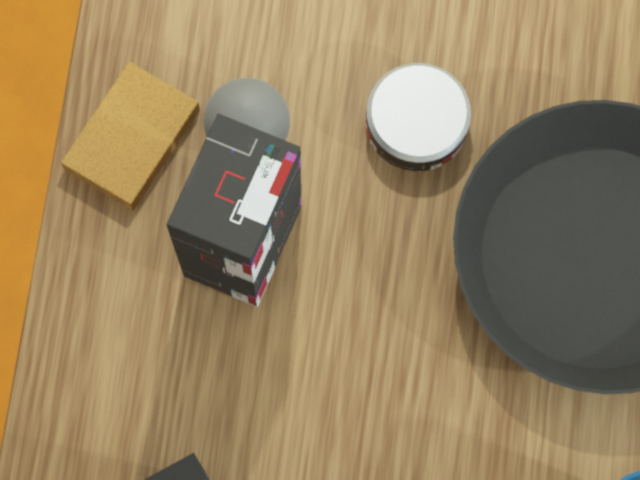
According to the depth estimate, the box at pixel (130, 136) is 1.32 m from the camera.
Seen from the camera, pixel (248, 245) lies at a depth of 1.15 m.
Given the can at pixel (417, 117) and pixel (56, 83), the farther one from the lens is pixel (56, 83).
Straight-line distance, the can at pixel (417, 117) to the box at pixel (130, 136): 0.23 m.
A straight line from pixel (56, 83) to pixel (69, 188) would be 1.01 m long.
